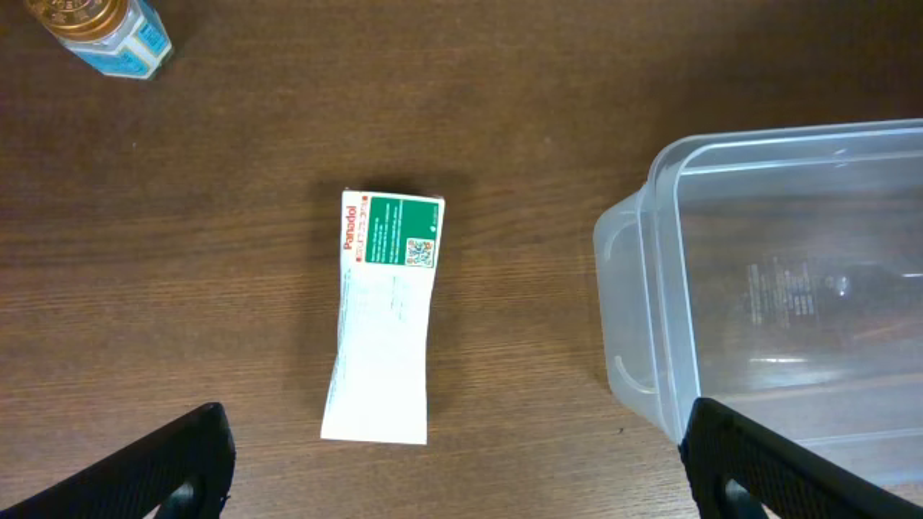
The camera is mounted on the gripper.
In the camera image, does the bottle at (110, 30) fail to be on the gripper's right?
yes

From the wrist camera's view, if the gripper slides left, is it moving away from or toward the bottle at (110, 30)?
toward

